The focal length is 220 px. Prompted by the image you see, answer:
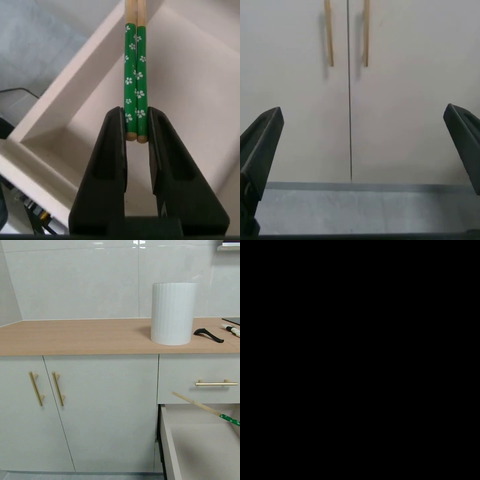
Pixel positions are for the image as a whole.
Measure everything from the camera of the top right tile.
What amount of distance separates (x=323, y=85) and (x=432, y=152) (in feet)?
1.29

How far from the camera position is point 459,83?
553 millimetres

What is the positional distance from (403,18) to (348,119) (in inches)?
11.12

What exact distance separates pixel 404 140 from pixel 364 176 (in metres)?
0.20

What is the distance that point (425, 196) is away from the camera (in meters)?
0.85

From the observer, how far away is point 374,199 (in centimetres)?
82.9

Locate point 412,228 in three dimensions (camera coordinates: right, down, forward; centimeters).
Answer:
(17.8, 37.1, 74.7)

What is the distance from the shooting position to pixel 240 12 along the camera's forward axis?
449 mm

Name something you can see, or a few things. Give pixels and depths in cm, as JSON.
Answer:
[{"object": "cabinet doors", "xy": [416, 79], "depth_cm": 54.4}]

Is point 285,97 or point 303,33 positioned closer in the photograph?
point 303,33

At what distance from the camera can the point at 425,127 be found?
2.067 ft

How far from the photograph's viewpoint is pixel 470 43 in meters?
0.50

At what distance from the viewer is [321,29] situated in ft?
1.55

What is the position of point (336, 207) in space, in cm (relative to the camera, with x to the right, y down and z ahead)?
(-8.8, 32.3, 79.4)

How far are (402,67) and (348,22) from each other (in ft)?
0.53

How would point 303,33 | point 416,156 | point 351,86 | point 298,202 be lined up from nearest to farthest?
point 303,33 → point 351,86 → point 416,156 → point 298,202

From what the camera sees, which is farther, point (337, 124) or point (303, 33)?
point (337, 124)

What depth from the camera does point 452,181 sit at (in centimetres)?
76.0
